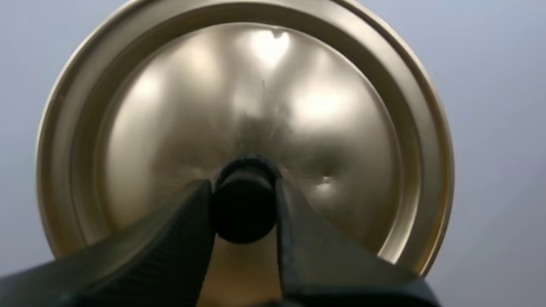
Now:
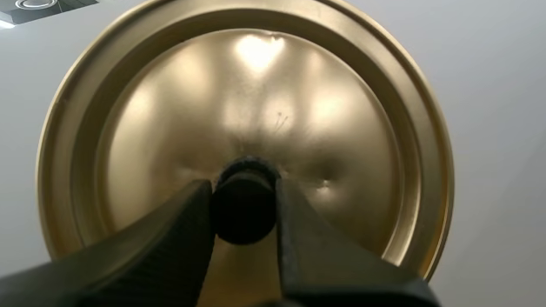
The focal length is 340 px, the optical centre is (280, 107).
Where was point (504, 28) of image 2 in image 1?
[540, 2]
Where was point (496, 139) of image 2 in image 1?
[515, 129]
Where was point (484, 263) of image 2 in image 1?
[488, 262]
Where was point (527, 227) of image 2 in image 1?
[536, 226]
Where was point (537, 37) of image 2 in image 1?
out of view
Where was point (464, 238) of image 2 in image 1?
[470, 235]
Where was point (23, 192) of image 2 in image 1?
out of view
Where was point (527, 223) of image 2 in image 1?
[536, 222]
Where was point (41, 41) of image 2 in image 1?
out of view
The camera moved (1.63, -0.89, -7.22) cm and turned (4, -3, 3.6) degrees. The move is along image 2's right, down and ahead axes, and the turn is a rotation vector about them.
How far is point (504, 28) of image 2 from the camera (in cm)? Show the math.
In image 1: (540, 2)
Lens distortion: small
With the camera's turn undone = (540, 2) rotated by (-4, 3, -3.6) degrees = (557, 7)
Parallax in x = 557 - 504 = 53 px
Pixels from centre = 557 - 280 = 277 px
Depth = (focal length * move right - pixels from centre * move ahead) / parallax = (340 * 1.63 - 277 * (-7.22)) / 53 = (554.2 - (-1999.94)) / 53 = 2554.14 / 53 = 48.2 cm
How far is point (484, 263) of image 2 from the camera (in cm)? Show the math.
In image 1: (488, 262)
Lens distortion: small
With the camera's turn undone = (488, 262) rotated by (-4, 3, -3.6) degrees = (532, 283)
Parallax in x = 532 - 484 = 48 px
Pixels from centre = 532 - 280 = 252 px
Depth = (focal length * move right - pixels from centre * move ahead) / parallax = (340 * 1.63 - 252 * (-7.22)) / 48 = (554.2 - (-1819.44)) / 48 = 2373.64 / 48 = 49.5 cm
